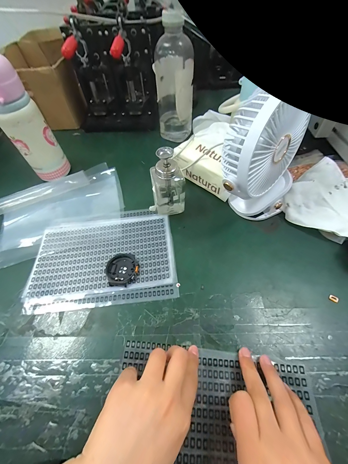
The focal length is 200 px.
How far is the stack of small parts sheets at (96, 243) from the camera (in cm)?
34.2
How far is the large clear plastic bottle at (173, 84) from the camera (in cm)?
46.7
